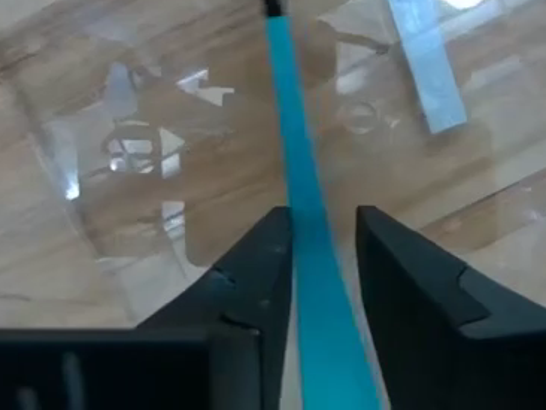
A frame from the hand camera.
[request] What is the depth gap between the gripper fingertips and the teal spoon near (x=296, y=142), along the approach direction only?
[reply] 1.1 centimetres.
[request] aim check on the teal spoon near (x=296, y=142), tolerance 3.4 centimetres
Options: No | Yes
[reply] Yes
